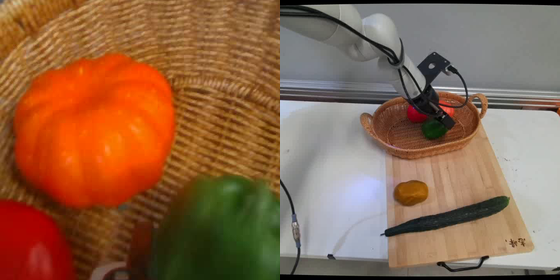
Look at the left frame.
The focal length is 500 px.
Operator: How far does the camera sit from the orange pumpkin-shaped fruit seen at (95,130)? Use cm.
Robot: 21.4 centimeters
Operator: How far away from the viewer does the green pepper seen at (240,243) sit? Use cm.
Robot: 19.1 centimeters
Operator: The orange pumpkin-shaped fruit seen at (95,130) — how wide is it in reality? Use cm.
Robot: 7.4 centimeters
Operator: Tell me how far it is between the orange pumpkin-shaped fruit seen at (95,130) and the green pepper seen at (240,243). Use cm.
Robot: 7.7 centimeters
